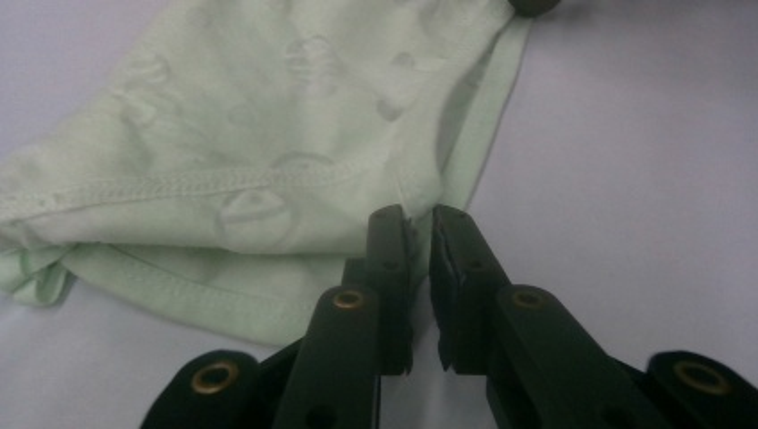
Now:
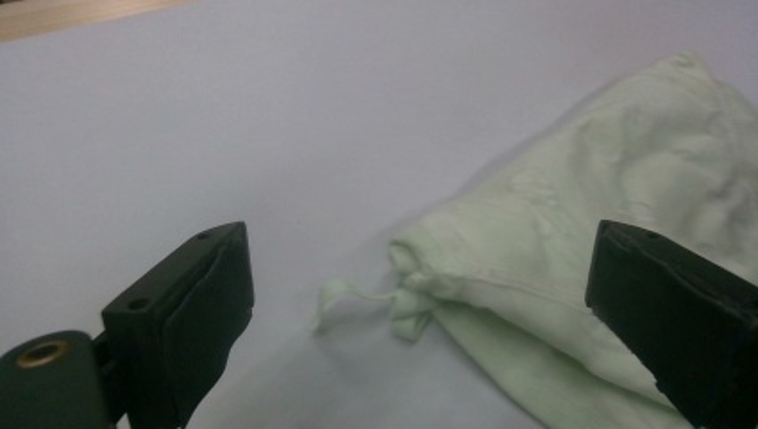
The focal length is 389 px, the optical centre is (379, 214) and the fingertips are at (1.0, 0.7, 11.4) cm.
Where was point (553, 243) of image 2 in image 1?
[155, 130]
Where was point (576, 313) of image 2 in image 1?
[198, 199]
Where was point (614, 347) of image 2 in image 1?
[256, 215]
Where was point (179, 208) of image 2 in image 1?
out of view
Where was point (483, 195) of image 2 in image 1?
[86, 104]
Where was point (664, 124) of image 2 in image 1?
out of view
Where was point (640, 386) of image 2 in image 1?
[298, 245]
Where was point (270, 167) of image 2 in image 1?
out of view
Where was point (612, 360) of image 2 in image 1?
[254, 229]
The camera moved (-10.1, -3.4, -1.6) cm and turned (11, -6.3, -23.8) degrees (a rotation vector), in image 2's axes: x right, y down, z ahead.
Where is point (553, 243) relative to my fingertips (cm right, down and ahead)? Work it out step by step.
Same point in image 1: (155, 130)
Lens distortion: small
With the camera's turn undone = (155, 130) rotated by (-11, 6.3, 23.8) degrees = (248, 139)
Shift in x = 248 - 553 = -305 px
Pixels from centre = 248 - 379 = -131 px
Depth = (focal length * move right - pixels from centre * move ahead) / shift = (389 * (-10.1) - (-131) * (-1.6)) / (-305) = (-3928.9 - 209.6) / (-305) = -4138.5 / (-305) = 13.6 cm
Right of the camera = (x - centre x) * depth / focal length = (553 - 379) * 13.6 / 389 = 6.1 cm
Down from the camera = (y - centre y) * depth / focal length = (243 - 214) * 13.6 / 389 = 1.0 cm
Offset = (right, down, depth) - fingertips = (6.1, 1.0, 13.6) - (1.0, 0.7, 11.4) = (5.1, 0.3, 2.2) cm
Between the fingers? no
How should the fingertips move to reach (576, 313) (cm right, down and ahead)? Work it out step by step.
Same point in image 1: (198, 199)
Lens distortion: small
With the camera's turn undone = (198, 199) rotated by (-11, 6.3, 23.8) degrees = (253, 211)
Shift in x = 253 - 576 = -323 px
Pixels from centre = 253 - 379 = -126 px
Depth = (focal length * move right - pixels from centre * move ahead) / shift = (389 * (-10.1) - (-126) * (-1.6)) / (-323) = (-3928.9 - 201.6) / (-323) = -4130.5 / (-323) = 12.8 cm
Right of the camera = (x - centre x) * depth / focal length = (576 - 379) * 12.8 / 389 = 6.5 cm
Down from the camera = (y - centre y) * depth / focal length = (313 - 214) * 12.8 / 389 = 3.3 cm
Offset = (right, down, depth) - fingertips = (6.5, 3.3, 12.8) - (1.0, 0.7, 11.4) = (5.5, 2.6, 1.4) cm
Between the fingers? no
